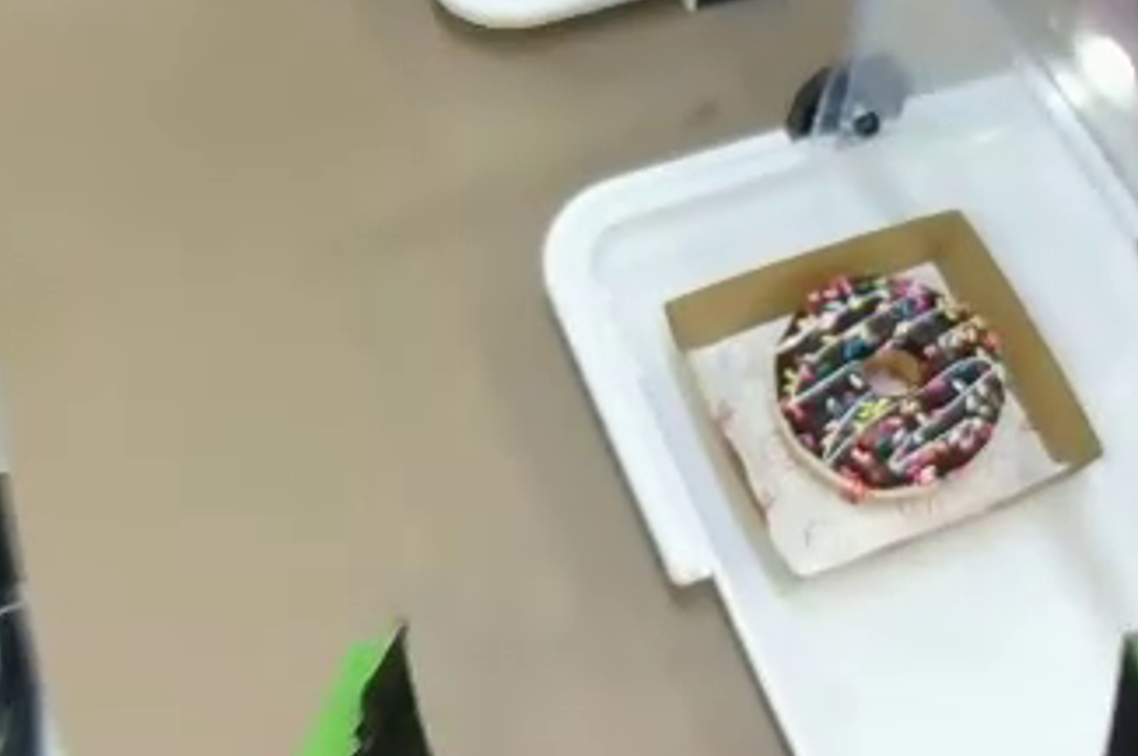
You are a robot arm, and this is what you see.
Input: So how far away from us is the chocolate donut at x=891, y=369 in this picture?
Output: 51 centimeters.
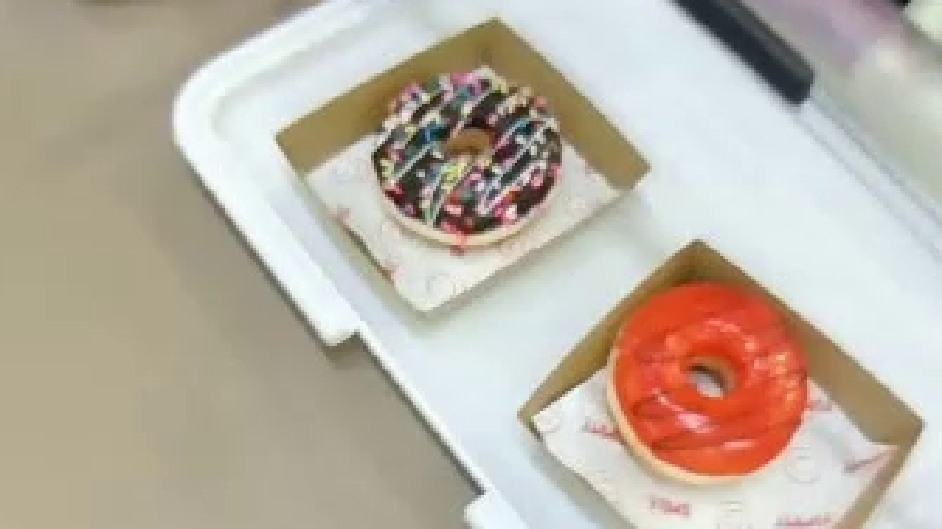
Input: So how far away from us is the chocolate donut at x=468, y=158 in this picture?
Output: 51 centimeters.
